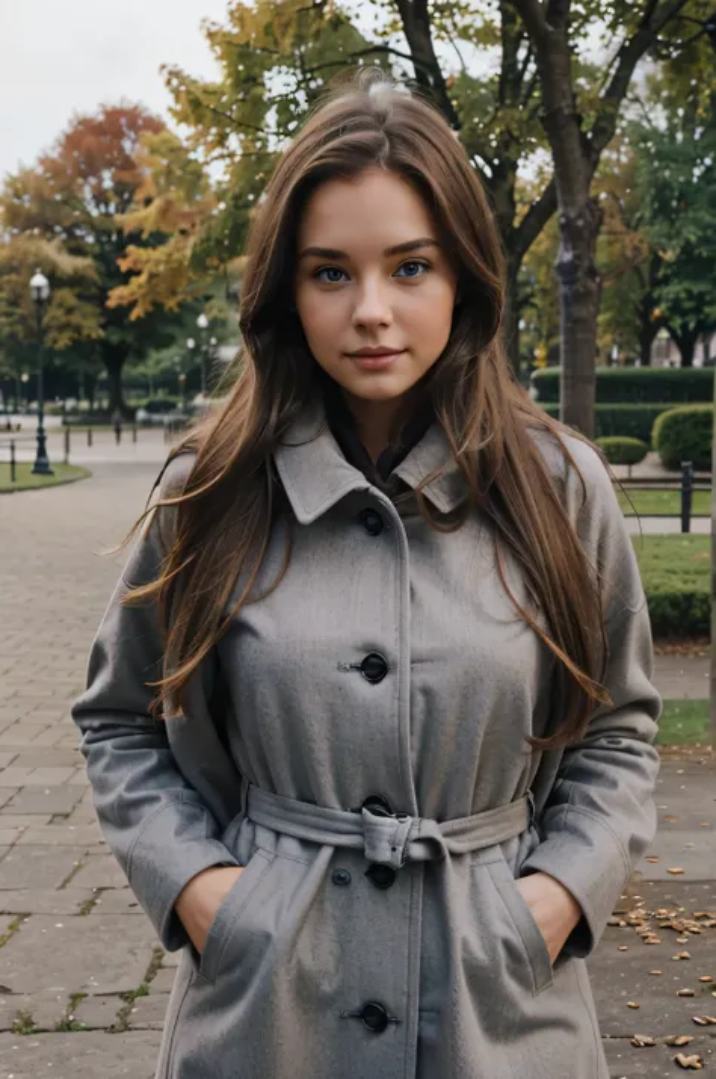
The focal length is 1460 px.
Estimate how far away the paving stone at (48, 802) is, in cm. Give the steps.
Edge pixels: (5, 807), (81, 790)
Real size ~ 34.7 cm
Size in pixels = sqrt((81 - 5)**2 + (807 - 790)**2) = 78 px
Depth = focal length * real size / size in pixels = 1460 * 34.7 / 78 = 649.5 cm
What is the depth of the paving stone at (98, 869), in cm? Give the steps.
Edge pixels: (70, 883), (126, 880)
Real size ~ 20.7 cm
Size in pixels = sqrt((126 - 70)**2 + (883 - 880)**2) = 56 px
Depth = focal length * real size / size in pixels = 1460 * 20.7 / 56 = 539.7 cm
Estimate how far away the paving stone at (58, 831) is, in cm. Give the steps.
Edge pixels: (14, 841), (103, 840)
Real size ~ 36.1 cm
Size in pixels = sqrt((103 - 14)**2 + (841 - 840)**2) = 89 px
Depth = focal length * real size / size in pixels = 1460 * 36.1 / 89 = 592.2 cm
